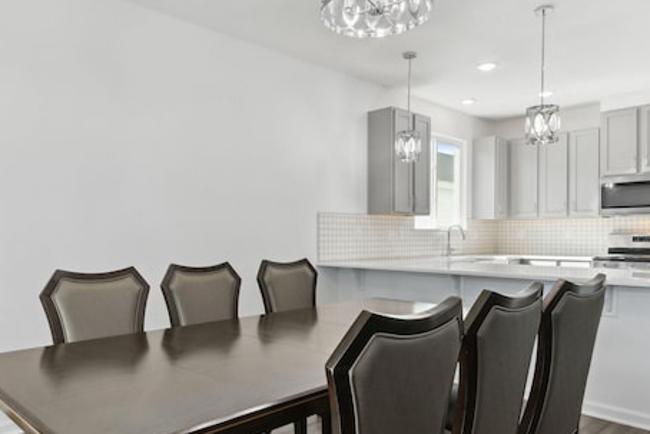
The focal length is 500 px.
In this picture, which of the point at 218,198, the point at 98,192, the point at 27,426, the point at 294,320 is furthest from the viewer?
the point at 218,198

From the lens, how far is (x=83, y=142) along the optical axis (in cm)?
299

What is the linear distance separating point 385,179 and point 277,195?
1.22m

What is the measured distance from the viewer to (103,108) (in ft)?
10.1

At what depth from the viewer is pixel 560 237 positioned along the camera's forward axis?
6.47 meters

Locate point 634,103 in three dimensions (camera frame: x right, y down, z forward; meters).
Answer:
(3.18, -1.16, 5.50)

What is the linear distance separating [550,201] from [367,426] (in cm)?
589

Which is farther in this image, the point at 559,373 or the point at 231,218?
the point at 231,218

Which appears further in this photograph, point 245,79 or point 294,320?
point 245,79

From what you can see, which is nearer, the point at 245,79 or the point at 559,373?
the point at 559,373

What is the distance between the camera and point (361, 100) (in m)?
4.96

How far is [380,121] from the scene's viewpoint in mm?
4908

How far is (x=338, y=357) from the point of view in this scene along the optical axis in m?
0.90

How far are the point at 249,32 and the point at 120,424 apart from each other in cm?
328

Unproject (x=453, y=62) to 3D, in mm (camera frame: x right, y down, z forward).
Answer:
(1088, -1321, 4476)

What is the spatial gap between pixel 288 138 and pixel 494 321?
321 cm

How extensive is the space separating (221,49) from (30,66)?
4.54 ft

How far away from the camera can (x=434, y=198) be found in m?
6.04

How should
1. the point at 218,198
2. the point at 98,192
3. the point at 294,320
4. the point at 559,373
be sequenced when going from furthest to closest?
1. the point at 218,198
2. the point at 98,192
3. the point at 294,320
4. the point at 559,373

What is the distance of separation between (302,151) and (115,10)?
182 centimetres

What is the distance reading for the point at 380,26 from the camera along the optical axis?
75.5 inches

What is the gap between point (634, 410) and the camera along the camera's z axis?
120 inches

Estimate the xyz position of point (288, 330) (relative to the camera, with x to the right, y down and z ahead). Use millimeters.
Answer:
(-156, 477, 2094)
